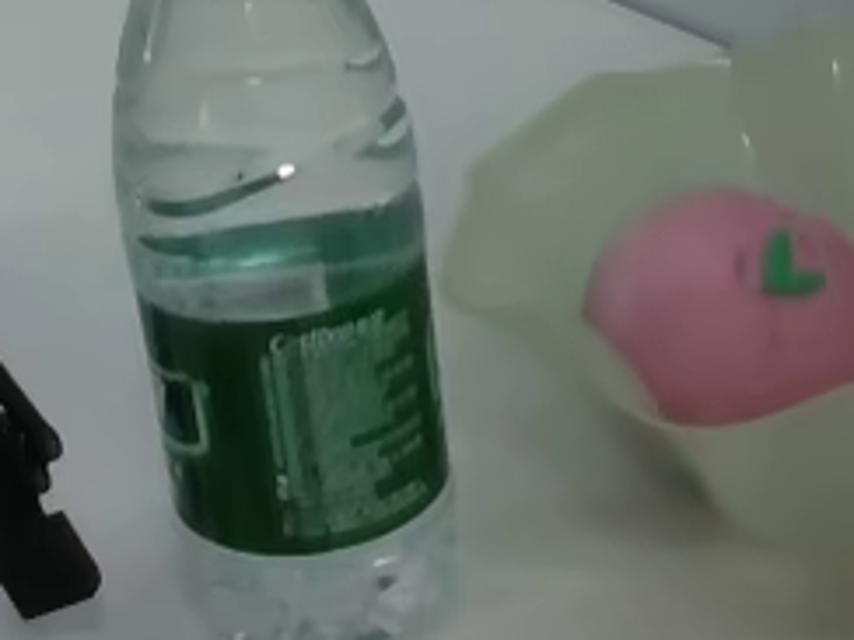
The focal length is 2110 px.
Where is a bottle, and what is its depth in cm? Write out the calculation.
Position in the image: (271, 194)
Edge pixels: (123, 232), (418, 197)
Size in pixels = √((418 - 123)² + (232 - 197)²) = 297 px
Real size ≈ 5.8 cm
Distance from the camera = focal length · real size / size in pixels = 2110 · 5.8 / 297 = 41.2 cm
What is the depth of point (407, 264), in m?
0.412
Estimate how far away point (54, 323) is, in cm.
60.3
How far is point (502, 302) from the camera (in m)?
0.468
